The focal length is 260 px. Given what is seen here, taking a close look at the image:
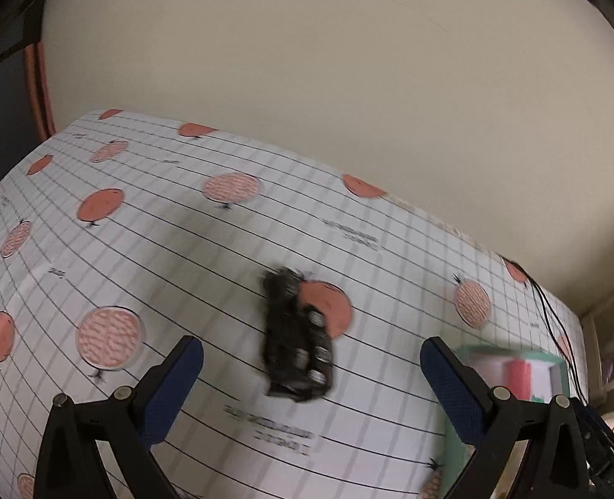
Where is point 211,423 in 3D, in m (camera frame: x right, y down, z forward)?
(-0.069, 0.122, 0.144)

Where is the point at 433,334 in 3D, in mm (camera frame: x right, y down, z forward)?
(126, 83, 224)

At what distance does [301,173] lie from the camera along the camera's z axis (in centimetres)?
34.0

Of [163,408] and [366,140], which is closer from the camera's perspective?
[163,408]

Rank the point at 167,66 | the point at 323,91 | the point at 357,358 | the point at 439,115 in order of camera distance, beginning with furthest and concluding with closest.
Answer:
the point at 167,66 > the point at 323,91 > the point at 439,115 > the point at 357,358

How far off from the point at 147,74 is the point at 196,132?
252mm

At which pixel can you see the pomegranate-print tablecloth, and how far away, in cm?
(144, 249), 22.0 cm

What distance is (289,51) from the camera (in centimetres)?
30.0

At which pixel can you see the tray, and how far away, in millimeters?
[488, 369], 202 millimeters

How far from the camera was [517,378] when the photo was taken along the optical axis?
0.197 m

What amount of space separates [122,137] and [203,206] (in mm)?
276

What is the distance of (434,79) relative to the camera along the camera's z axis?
258 millimetres

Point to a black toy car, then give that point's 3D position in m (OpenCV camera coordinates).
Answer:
(297, 346), at (-0.007, 0.063, 0.159)

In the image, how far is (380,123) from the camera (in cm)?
32.9

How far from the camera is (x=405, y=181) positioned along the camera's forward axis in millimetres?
366

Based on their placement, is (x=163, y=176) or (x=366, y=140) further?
(x=366, y=140)

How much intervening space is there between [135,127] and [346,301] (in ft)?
1.571

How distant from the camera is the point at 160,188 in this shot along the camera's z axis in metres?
0.277

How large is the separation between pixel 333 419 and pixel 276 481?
2.59 inches

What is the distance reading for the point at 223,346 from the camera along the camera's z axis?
18.3 cm
